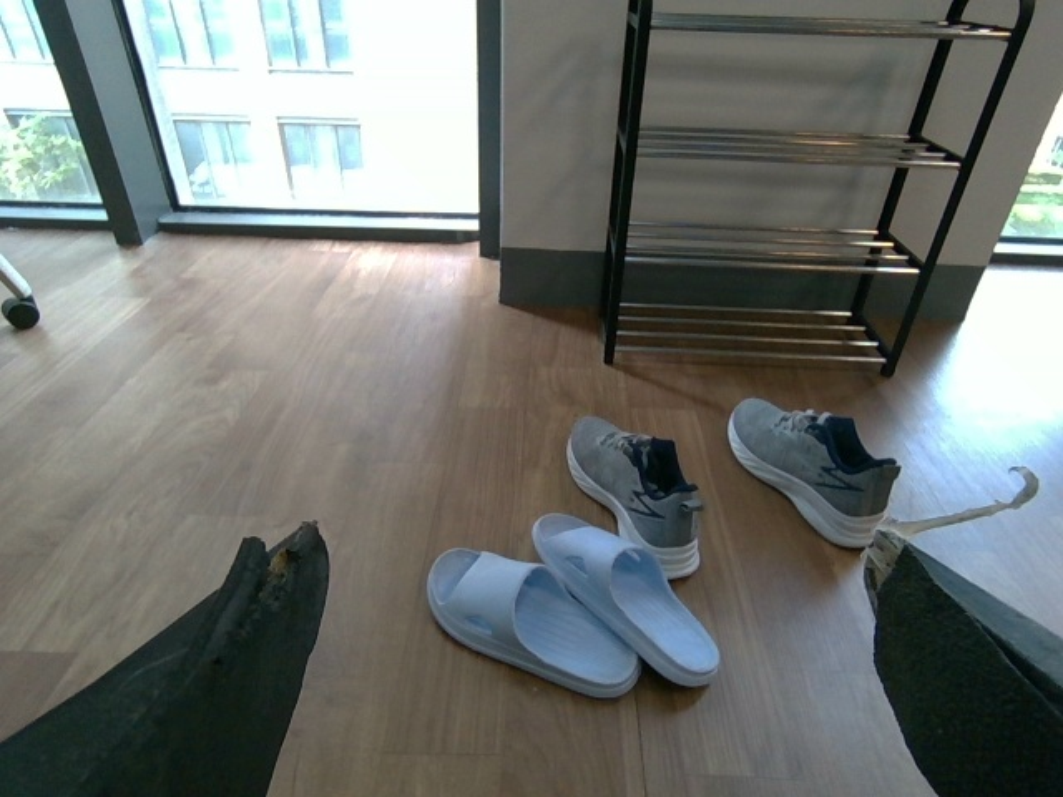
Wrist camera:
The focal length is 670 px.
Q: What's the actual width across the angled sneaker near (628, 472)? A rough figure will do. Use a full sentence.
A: The breadth of the angled sneaker near (628, 472) is about 4 inches.
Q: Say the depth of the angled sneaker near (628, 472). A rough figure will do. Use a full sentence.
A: The estimated depth of the angled sneaker near (628, 472) from the camera is 31 inches.
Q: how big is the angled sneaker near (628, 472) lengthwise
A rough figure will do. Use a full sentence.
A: At its longest, the angled sneaker near (628, 472) measures roughly 9 inches.
